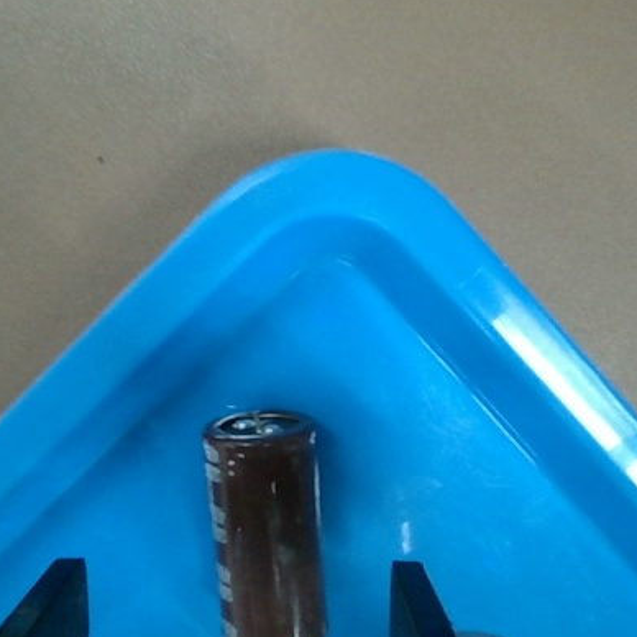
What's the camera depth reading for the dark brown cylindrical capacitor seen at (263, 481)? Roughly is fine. 16 cm
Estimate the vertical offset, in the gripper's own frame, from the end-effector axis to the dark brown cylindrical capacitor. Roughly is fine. Up by 3 cm
